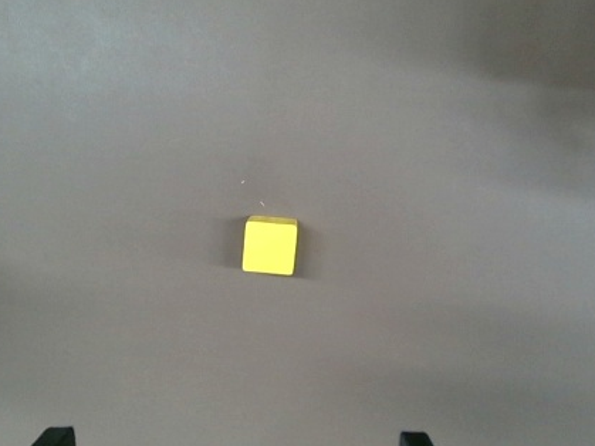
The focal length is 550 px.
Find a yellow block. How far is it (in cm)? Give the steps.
Location: (270, 236)
Endpoints: (268, 274), (272, 217)
Apparent span = √((272 − 268)² + (274 − 217)²) = 57 px
True span ≈ 5.5 cm
Distance from the camera = focal length × true span ÷ apparent span = 550 × 5.5 ÷ 57 = 53.1 cm
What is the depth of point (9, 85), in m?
0.556
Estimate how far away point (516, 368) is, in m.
0.590
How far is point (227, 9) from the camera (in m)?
0.535
